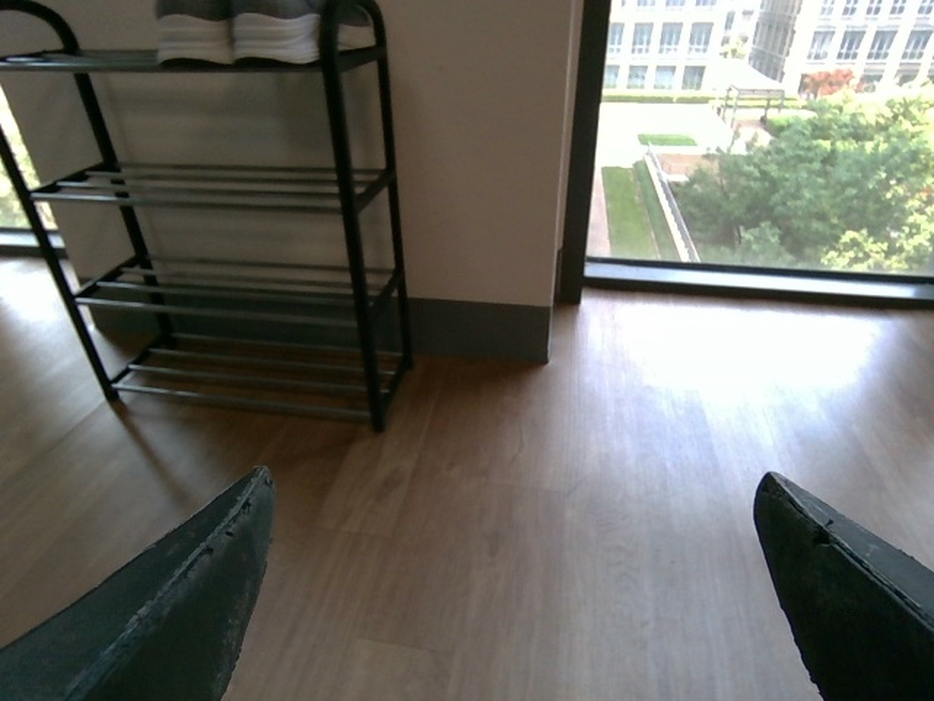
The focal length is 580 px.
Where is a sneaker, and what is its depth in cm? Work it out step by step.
Location: (193, 25)
Edges: (158, 32), (231, 32)
Apparent size = 231 - 158 = 73 px
Actual size ≈ 7.9 cm
Distance from the camera = focal length · actual size / apparent size = 580 · 7.9 / 73 = 62.8 cm
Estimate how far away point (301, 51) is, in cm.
60.2
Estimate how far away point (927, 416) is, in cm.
91.1
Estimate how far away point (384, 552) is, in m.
0.706
